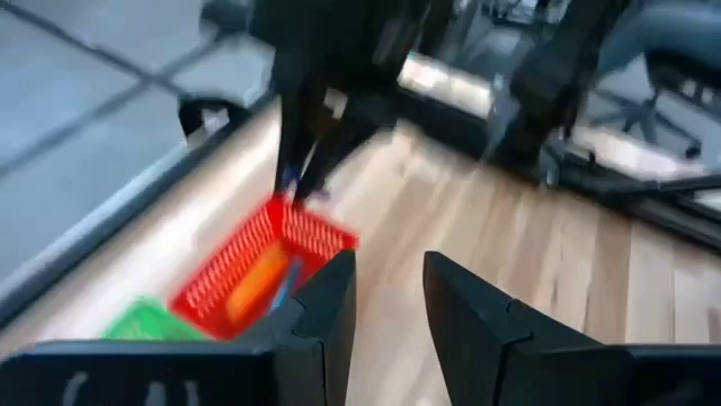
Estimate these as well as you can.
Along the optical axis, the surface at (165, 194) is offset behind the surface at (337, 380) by thirty-seven centimetres.
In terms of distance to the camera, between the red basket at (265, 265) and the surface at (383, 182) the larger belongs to the surface at (383, 182).
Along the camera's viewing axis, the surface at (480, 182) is fifty-one centimetres out.
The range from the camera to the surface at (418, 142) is fifty-five centimetres.
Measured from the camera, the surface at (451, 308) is eight centimetres away.
